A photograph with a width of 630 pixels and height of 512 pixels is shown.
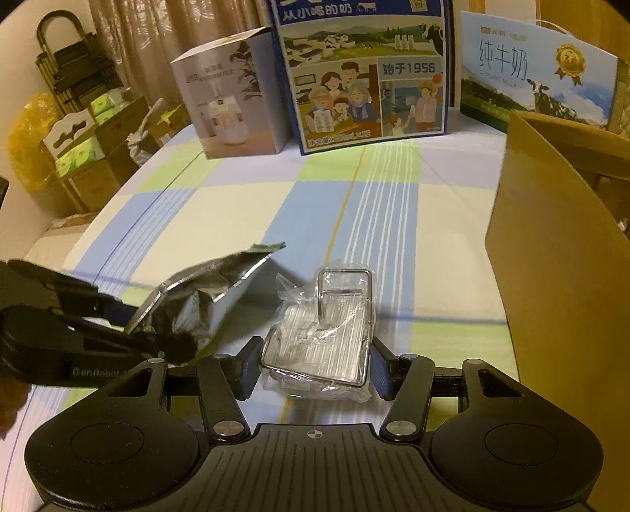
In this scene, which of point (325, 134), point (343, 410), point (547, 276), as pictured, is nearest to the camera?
point (547, 276)

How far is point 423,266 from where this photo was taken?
0.775 feet

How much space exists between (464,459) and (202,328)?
17.7 centimetres

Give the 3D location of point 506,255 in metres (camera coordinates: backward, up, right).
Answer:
(-0.188, 0.013, 0.144)

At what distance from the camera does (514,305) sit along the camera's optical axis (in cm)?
17.5

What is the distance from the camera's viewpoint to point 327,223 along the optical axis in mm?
290

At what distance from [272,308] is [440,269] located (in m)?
0.143

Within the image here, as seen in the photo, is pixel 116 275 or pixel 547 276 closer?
pixel 547 276

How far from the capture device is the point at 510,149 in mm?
161

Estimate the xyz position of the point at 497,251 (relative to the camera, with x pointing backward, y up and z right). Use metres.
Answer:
(-0.206, 0.018, 0.149)

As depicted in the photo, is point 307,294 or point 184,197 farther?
point 184,197

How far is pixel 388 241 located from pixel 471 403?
0.211m

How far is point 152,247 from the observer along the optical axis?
1.046 feet

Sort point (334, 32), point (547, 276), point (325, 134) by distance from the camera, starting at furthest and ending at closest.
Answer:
1. point (325, 134)
2. point (334, 32)
3. point (547, 276)

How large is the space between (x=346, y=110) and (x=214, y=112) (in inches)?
7.49

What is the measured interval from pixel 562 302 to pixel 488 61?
435 millimetres

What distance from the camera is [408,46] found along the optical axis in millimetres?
279

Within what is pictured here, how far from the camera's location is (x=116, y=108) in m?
0.958

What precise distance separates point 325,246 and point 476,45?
42.7 centimetres

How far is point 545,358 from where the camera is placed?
12.4 cm

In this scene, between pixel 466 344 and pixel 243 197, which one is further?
pixel 243 197

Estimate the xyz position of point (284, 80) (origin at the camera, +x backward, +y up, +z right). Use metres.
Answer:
(-0.309, 0.238, -0.037)

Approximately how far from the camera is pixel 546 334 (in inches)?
4.98
